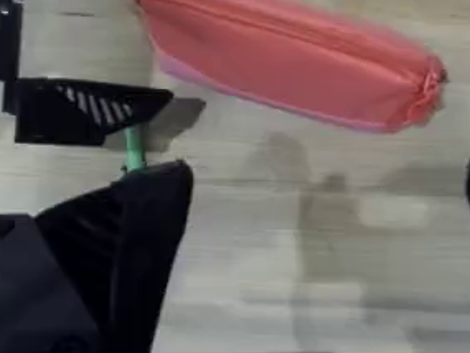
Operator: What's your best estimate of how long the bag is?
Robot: 21.3 centimetres
